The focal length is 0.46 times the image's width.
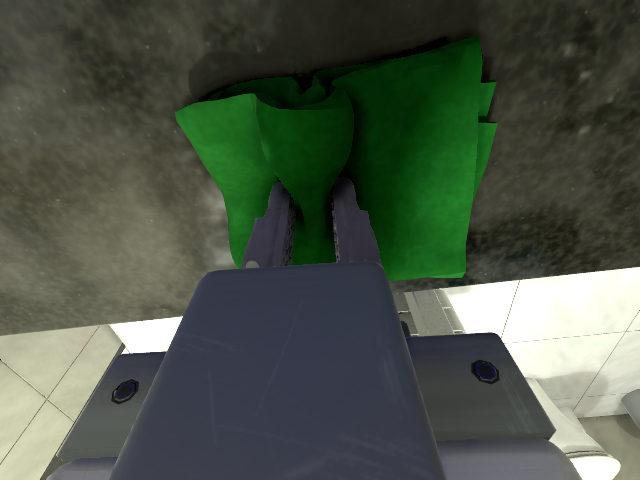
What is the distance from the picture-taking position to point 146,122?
0.159 meters

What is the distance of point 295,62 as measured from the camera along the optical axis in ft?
0.477

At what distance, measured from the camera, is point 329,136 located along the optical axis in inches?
4.66

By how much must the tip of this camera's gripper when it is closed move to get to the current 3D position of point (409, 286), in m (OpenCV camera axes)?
(0.070, 0.060, 0.062)

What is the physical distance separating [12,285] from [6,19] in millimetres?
175

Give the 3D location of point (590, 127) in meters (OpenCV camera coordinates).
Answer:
(0.146, -0.061, 0.166)

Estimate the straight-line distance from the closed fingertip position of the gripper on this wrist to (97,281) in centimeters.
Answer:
17.2

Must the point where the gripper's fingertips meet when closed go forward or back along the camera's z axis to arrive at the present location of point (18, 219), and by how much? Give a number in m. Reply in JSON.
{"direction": "forward", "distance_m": 0.022}

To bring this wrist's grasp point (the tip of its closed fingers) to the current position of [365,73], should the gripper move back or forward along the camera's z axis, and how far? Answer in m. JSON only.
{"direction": "back", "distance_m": 0.033}

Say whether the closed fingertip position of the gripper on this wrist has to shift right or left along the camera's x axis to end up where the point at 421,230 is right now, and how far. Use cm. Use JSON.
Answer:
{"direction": "right", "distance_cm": 6.1}

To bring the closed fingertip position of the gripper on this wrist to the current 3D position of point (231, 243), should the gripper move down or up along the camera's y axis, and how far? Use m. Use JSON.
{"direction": "down", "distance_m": 0.027}

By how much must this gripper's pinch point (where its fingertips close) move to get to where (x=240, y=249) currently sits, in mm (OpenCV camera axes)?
(-42, 31, 10)

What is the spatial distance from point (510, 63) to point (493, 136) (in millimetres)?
34

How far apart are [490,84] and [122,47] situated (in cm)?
16.9

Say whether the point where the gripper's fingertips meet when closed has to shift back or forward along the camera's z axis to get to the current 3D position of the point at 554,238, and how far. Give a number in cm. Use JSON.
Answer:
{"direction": "forward", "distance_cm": 4.0}

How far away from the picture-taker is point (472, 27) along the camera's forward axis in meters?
0.139

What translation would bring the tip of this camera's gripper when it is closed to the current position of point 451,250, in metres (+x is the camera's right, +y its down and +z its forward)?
(0.080, 0.031, 0.012)

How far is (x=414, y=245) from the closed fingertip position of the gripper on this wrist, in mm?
66

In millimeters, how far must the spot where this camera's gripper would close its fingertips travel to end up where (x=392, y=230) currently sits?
49

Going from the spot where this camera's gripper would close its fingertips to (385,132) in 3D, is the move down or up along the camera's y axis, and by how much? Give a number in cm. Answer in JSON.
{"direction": "up", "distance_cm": 2.5}
